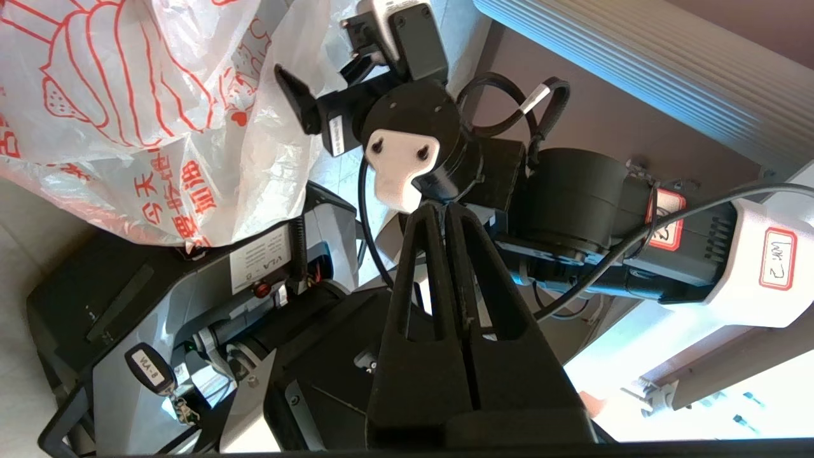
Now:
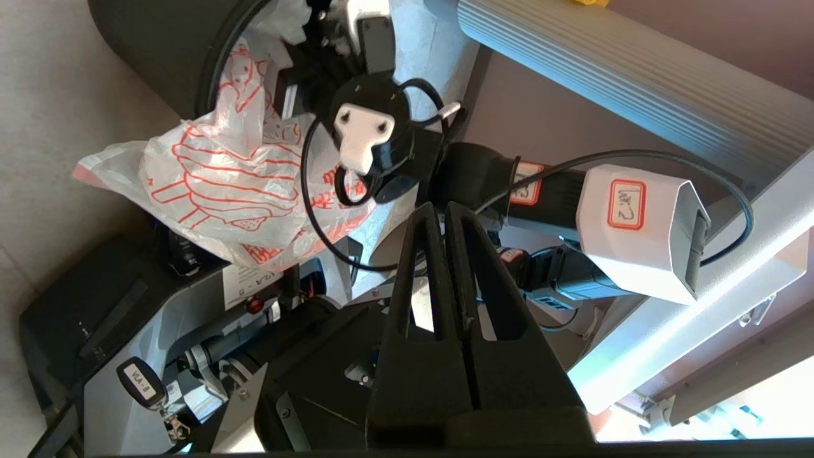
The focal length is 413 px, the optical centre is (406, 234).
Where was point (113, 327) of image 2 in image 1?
[120, 312]
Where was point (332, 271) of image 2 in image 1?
[340, 253]
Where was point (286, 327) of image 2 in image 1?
[294, 313]
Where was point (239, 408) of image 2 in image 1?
[248, 394]
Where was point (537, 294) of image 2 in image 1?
[551, 284]
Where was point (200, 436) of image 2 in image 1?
[210, 422]
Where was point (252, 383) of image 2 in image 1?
[260, 370]
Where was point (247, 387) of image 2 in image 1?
[255, 374]
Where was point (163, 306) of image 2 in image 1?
[170, 290]
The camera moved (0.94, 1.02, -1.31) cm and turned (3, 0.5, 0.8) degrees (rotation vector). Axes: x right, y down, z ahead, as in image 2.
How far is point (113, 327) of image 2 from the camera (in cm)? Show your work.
Match in image 1: (120, 312)
Lens distortion: small
With the camera's turn undone = (120, 312) rotated by (-3, -0.5, -0.8) degrees = (113, 339)
Shift in y = 339 - 327 = 12 px
Pixels from centre = 339 - 234 = 105 px
Depth = (focal length * move down - pixels from centre * move ahead) / shift = (413 * 1.02 - 105 * (-1.31)) / 12 = (421.26 - (-137.55)) / 12 = 558.81 / 12 = 46.6 cm
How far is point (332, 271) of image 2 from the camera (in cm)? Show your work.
Match in image 1: (340, 253)
Lens distortion: small
With the camera's turn undone = (340, 253) rotated by (-3, -0.5, -0.8) degrees = (336, 276)
Shift in y = 276 - 271 = 5 px, too small to triangulate
Depth ~ 73.7 cm
